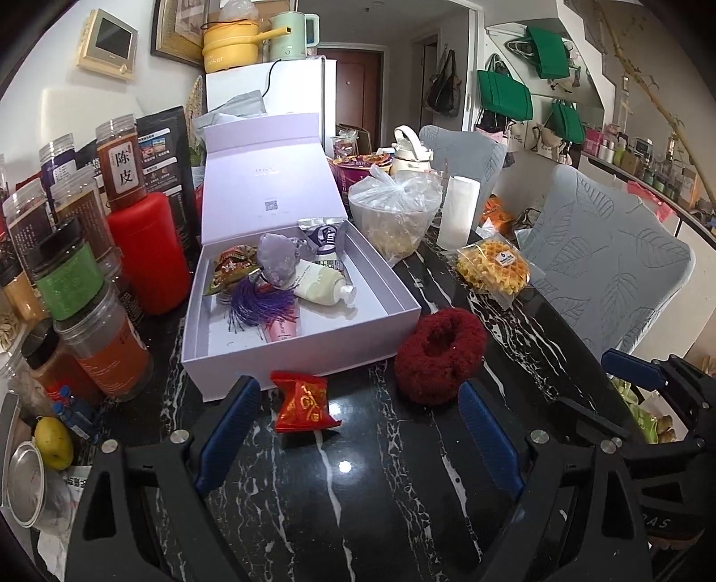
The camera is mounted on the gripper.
In the actual world, the table at 358,492 is how far from the open white cardboard box at 308,345 (cm)?
Answer: 12.8
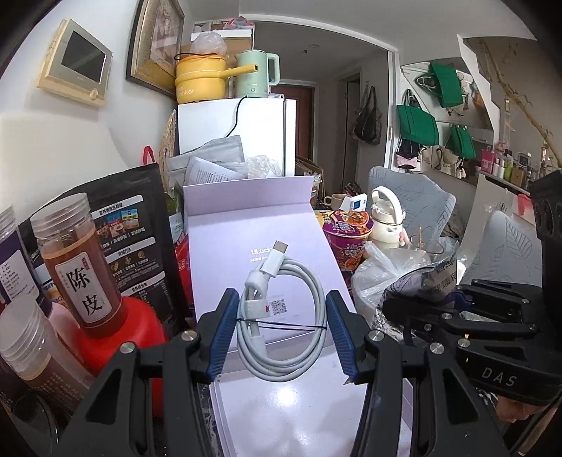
In the actual world, the black pouch at 130,225 is how far from the lilac box at 246,218 (cm)?
Answer: 19.0
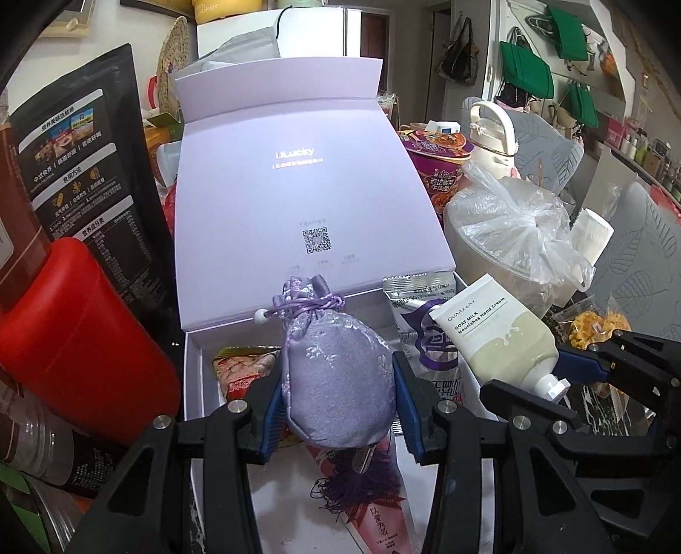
In the actual world, the lilac sachet pouch at 338,383 is how far from the packets at 430,336 (cm)?
Answer: 11.1
